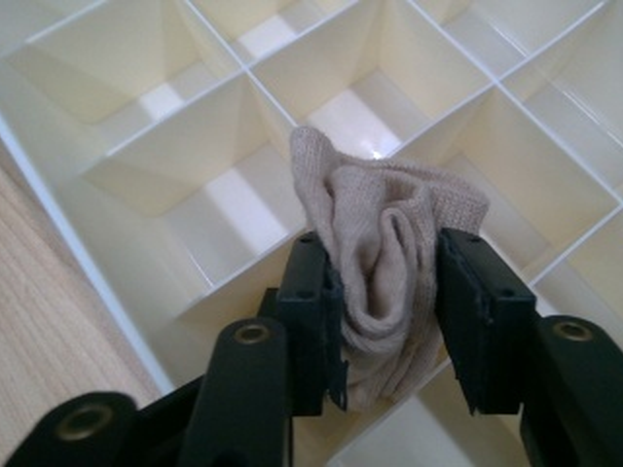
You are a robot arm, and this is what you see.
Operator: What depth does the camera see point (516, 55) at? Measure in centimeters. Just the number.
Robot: 18.6
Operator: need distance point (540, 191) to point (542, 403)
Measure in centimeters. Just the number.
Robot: 11.1
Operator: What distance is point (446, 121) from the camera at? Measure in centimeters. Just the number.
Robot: 14.2
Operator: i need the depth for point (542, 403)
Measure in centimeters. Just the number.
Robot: 6.3
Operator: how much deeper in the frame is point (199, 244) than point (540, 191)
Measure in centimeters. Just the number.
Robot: 2.6
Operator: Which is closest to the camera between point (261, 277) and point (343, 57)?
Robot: point (261, 277)
